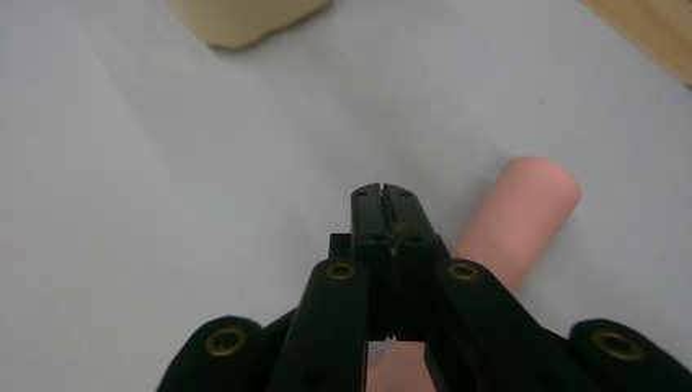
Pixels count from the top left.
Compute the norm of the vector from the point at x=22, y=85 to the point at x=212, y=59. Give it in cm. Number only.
8.5
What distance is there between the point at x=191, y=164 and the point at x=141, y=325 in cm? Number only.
6.6
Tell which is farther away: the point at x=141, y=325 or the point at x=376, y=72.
point at x=376, y=72
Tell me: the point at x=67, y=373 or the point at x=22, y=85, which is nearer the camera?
point at x=67, y=373
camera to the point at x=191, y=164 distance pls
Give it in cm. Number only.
15.2
